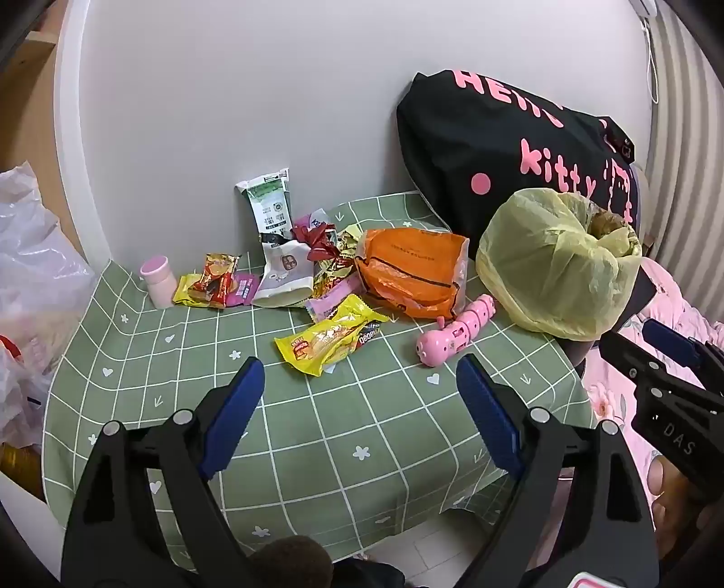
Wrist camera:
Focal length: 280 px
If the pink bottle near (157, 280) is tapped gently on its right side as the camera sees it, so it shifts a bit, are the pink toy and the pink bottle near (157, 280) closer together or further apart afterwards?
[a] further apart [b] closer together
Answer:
[a] further apart
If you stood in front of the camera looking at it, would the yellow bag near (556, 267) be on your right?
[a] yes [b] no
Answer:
[b] no
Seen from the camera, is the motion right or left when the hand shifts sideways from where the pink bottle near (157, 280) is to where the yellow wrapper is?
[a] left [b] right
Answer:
[b] right
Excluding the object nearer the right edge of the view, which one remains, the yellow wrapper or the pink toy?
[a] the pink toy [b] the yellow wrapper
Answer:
[b] the yellow wrapper
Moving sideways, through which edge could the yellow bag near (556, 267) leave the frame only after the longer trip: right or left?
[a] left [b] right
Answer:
[a] left
